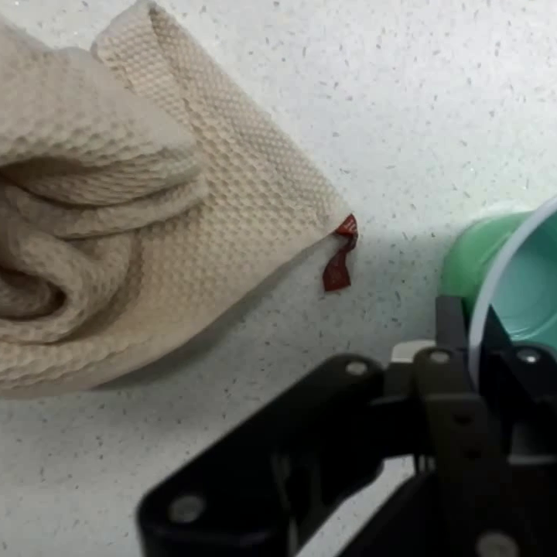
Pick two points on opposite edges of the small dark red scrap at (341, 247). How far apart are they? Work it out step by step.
True size ≈ 3.5 cm
Edges: (334, 291), (347, 217)
Apparent size = sqrt((347 - 334)^2 + (291 - 217)^2) = 75 px
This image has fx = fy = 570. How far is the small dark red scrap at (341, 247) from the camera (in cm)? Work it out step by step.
Distance from the camera = focal length * true size / apparent size = 570 * 3.5 / 75 = 26.6 cm
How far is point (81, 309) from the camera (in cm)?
22.1
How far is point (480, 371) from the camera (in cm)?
13.9
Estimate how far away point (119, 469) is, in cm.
28.1
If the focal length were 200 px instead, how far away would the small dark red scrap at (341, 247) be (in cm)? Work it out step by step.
Distance from the camera = focal length * true size / apparent size = 200 * 3.5 / 75 = 9.3 cm
